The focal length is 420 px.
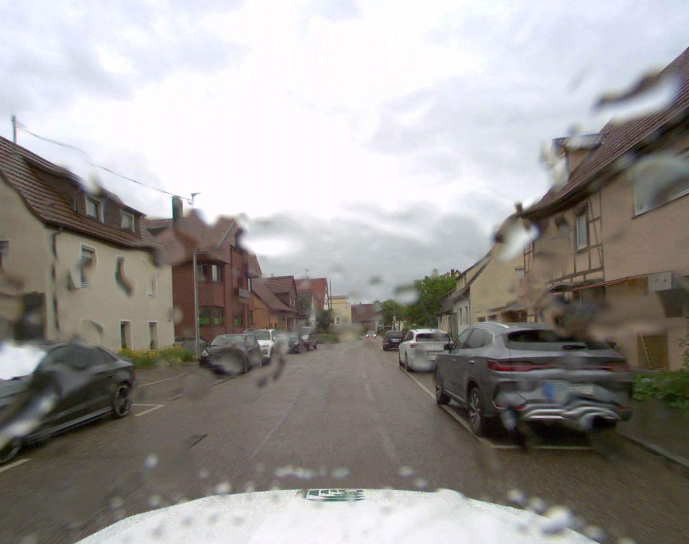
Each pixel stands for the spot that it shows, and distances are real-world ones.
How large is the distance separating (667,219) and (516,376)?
7.96 m

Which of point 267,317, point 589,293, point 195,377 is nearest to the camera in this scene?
point 589,293

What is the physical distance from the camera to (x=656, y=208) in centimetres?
1068

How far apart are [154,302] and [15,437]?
17.1 meters

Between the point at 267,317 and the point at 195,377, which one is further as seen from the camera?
the point at 267,317

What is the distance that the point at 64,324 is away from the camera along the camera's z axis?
1442 centimetres

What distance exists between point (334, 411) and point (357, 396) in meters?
1.89

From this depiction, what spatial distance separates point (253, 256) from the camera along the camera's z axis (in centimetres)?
3704

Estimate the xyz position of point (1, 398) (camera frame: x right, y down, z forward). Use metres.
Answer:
(-4.29, 1.54, 4.83)

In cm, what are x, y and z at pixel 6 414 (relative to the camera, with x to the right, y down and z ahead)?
(-405, 168, 460)

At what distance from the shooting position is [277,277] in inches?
2220

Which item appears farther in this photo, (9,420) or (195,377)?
(195,377)

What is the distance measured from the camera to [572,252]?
1518cm

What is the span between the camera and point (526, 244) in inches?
774

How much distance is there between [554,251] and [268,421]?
13.9 metres

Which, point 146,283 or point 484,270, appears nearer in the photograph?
point 146,283

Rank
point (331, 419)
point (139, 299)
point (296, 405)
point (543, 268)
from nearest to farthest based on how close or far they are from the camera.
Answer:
point (331, 419) < point (296, 405) < point (543, 268) < point (139, 299)

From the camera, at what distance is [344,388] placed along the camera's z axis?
35.6ft

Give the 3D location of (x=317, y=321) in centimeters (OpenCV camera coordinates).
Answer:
(-533, 948, 7784)

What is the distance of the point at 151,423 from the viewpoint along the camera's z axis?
6679 millimetres

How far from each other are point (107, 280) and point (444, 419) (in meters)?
15.6

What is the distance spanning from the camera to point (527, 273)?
1968cm

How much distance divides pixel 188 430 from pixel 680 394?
8.55m
